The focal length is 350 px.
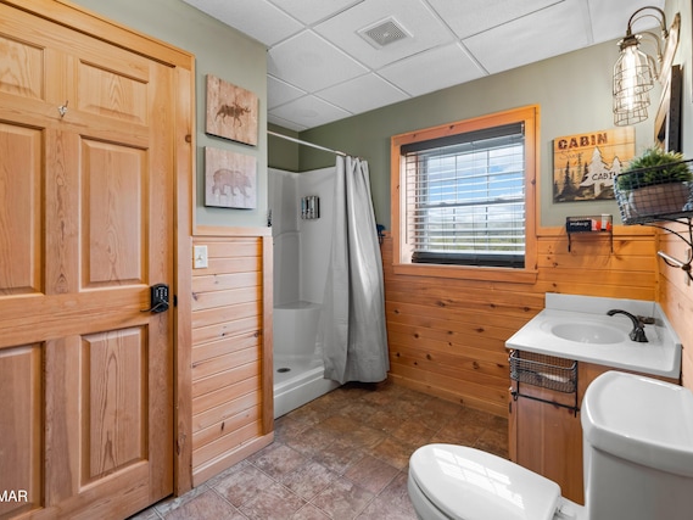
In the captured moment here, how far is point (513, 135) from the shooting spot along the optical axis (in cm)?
240

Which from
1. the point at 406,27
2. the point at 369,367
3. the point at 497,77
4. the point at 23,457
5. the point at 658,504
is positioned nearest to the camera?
the point at 658,504

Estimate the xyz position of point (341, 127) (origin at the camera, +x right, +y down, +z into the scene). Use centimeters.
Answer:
(-4, -124, 333)

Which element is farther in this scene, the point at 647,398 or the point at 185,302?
the point at 185,302

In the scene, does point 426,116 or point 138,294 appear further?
point 426,116

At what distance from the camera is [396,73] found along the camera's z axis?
2443 mm

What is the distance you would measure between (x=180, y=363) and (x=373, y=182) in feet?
6.85

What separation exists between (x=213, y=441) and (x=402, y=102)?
108 inches

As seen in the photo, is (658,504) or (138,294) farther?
(138,294)

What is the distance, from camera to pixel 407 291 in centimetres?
293

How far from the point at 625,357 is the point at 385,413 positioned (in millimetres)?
1593

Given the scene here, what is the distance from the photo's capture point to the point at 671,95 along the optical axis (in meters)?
1.33

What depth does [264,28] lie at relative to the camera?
1962mm

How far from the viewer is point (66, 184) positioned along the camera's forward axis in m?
1.46

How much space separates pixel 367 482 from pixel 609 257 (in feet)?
6.09

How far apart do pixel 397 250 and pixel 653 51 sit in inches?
77.8

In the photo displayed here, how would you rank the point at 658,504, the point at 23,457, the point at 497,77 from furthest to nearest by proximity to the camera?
the point at 497,77, the point at 23,457, the point at 658,504

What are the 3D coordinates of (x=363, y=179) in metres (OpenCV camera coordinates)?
(0.15, -0.68, 2.98)

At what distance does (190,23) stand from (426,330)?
8.10 ft

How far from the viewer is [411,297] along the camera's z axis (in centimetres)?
291

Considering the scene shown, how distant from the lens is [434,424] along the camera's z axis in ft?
7.74

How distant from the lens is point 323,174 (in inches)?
132

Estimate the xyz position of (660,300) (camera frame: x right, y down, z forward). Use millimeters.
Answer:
(1644, 210, 1776)
